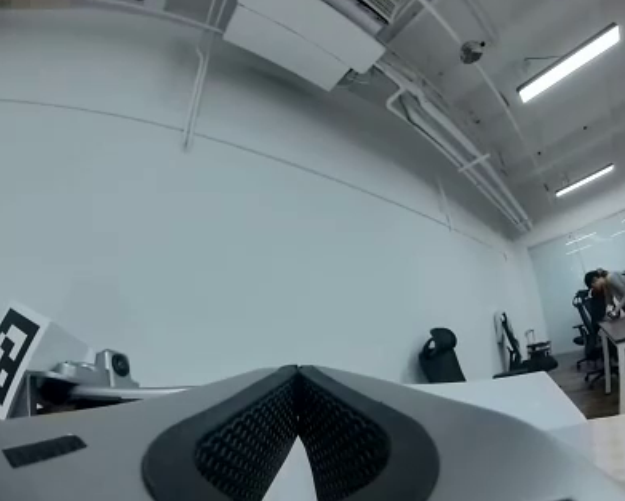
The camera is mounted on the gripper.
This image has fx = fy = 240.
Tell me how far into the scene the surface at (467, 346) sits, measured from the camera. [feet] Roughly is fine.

6

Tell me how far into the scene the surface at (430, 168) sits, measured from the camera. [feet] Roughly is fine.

9

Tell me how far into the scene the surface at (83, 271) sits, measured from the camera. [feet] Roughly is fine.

2

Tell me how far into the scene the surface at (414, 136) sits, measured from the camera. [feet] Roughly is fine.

9

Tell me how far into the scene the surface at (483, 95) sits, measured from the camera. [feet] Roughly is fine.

8

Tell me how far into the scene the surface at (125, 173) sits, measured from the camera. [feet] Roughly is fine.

3

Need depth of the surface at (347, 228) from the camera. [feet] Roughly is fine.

5

